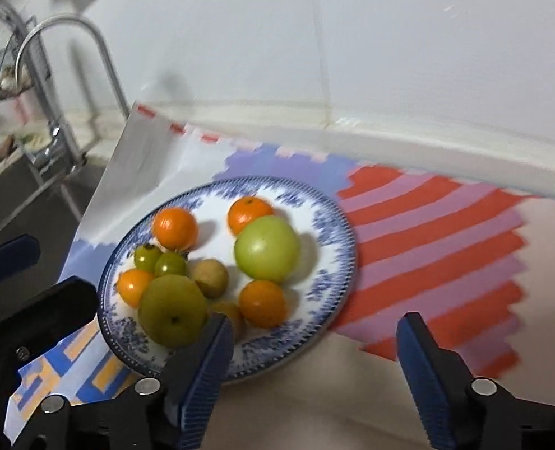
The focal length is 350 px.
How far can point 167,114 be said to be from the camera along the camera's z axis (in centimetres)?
47.4

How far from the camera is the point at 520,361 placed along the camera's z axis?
0.164 meters

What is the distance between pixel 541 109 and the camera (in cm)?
21.9

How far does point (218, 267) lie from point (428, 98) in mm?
233

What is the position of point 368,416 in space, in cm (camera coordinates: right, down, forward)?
(4.9, 10.8, 16.8)

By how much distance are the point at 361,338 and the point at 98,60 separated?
59.0 cm

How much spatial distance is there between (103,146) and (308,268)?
0.509 metres

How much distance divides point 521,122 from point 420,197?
0.119 meters

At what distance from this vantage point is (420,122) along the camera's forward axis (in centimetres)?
29.6

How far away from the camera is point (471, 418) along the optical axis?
6.1 cm

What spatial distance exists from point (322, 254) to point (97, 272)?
0.730 ft

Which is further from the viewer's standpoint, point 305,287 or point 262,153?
point 262,153

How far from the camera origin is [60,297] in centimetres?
9.7

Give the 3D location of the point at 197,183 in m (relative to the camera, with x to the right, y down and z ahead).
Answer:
(-0.095, -0.049, 0.398)

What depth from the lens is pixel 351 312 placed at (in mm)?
225

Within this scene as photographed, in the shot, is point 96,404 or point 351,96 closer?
point 96,404

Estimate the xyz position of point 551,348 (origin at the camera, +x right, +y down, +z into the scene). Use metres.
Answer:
(0.175, 0.082, 0.161)

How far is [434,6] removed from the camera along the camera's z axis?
0.715ft

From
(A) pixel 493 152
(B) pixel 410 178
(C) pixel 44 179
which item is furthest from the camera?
(C) pixel 44 179

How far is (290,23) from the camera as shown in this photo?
299 millimetres

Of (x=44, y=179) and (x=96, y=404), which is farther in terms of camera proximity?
(x=44, y=179)

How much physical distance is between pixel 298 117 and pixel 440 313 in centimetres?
25.4

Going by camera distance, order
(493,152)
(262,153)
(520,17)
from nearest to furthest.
(520,17)
(493,152)
(262,153)
